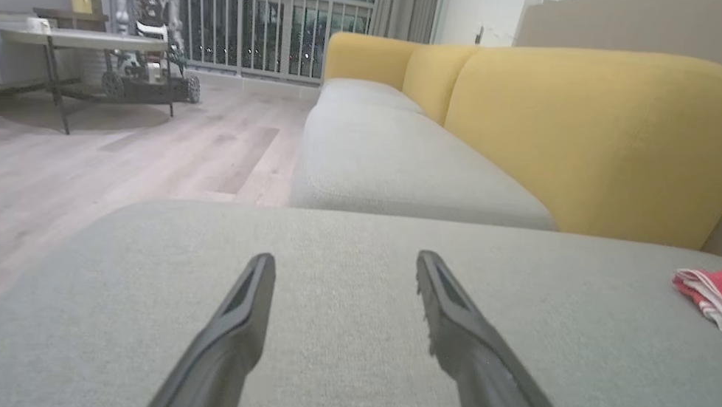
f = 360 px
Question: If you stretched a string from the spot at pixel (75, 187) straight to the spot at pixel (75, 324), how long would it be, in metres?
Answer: roughly 1.31 m

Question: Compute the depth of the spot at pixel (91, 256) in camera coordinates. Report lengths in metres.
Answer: It's about 0.35 m away.

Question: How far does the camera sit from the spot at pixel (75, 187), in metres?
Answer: It's roughly 1.26 m from the lens.

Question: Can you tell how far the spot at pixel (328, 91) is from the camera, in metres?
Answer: Its depth is about 2.18 m.

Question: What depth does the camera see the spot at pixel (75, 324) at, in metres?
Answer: The depth is 0.26 m.

